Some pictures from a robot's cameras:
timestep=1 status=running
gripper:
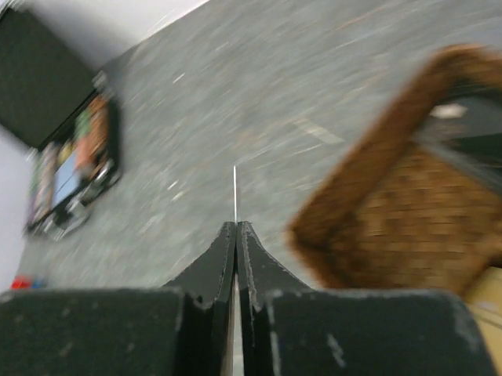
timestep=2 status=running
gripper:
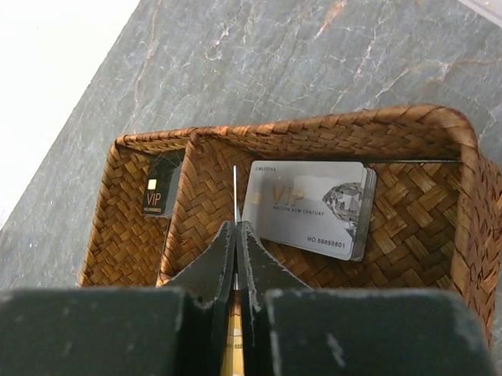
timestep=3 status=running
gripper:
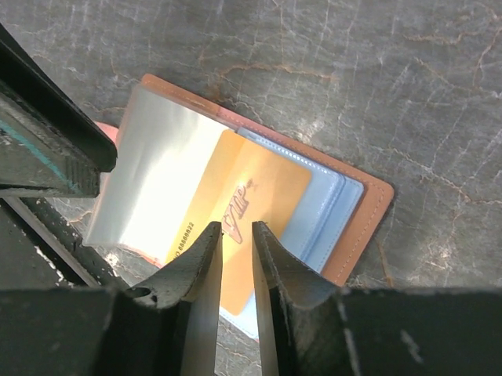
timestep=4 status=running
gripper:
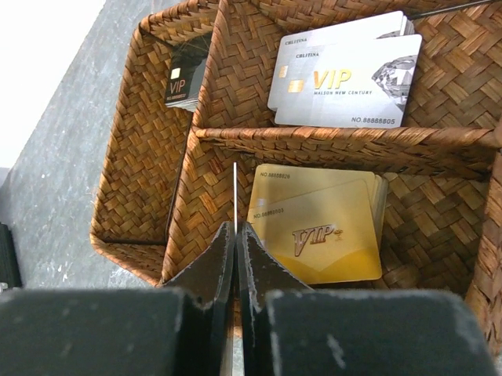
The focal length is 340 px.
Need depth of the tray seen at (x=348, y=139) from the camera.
139 mm
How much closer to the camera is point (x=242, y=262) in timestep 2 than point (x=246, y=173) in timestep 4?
141 mm
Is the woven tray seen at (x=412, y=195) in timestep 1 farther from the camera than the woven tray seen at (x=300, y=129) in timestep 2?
yes
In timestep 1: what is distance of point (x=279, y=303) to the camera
33 mm
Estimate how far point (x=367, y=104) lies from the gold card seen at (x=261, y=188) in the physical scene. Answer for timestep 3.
65 mm
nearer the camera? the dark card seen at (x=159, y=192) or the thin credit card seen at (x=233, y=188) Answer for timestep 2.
the thin credit card
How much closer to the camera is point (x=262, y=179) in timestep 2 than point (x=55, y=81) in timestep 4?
381 mm
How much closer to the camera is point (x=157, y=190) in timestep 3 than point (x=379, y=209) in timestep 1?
97 mm
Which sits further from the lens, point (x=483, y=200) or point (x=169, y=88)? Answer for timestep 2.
point (x=169, y=88)
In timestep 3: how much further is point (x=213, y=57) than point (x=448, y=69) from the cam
45 mm
